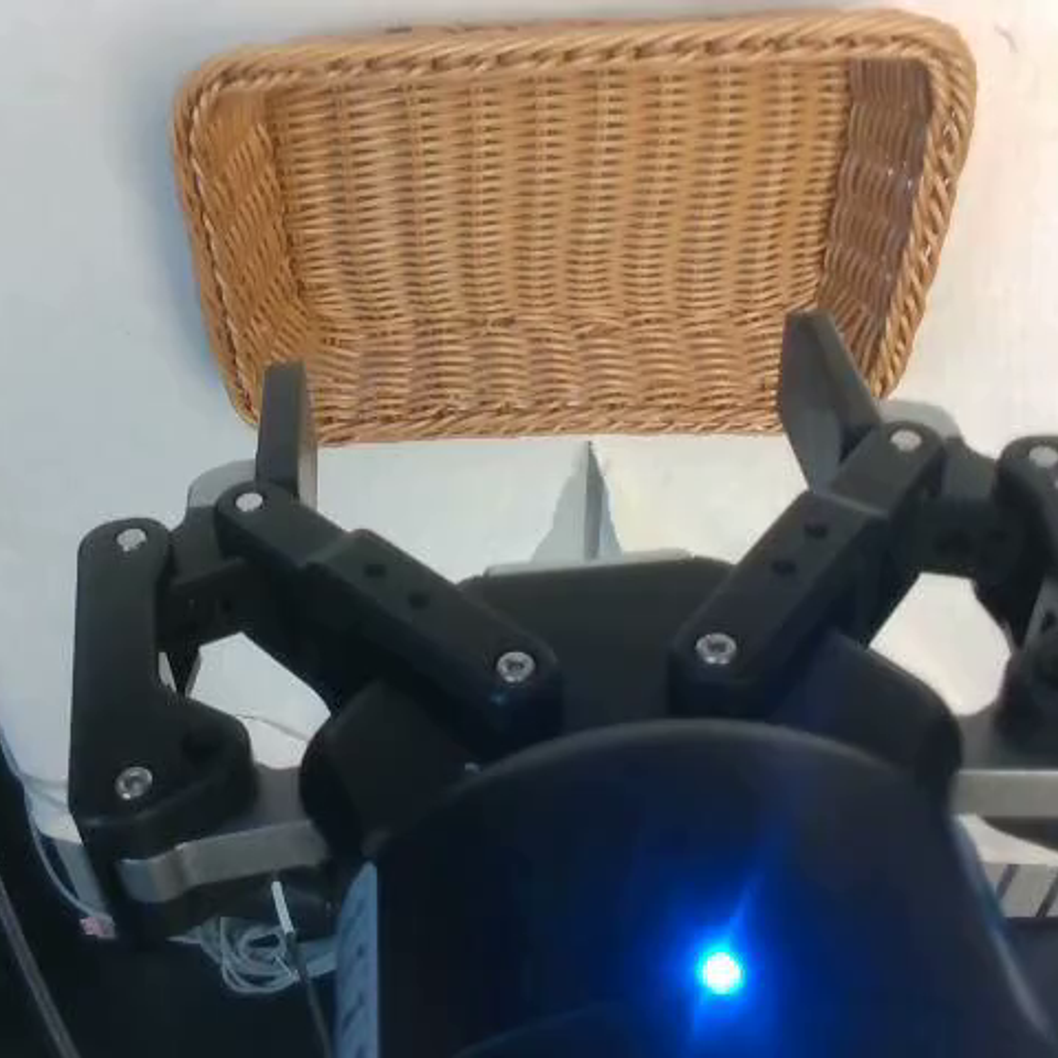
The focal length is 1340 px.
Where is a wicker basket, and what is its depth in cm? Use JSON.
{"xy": [516, 230], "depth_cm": 58.7}
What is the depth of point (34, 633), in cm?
81.2
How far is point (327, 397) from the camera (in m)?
0.622
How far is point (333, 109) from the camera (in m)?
0.549
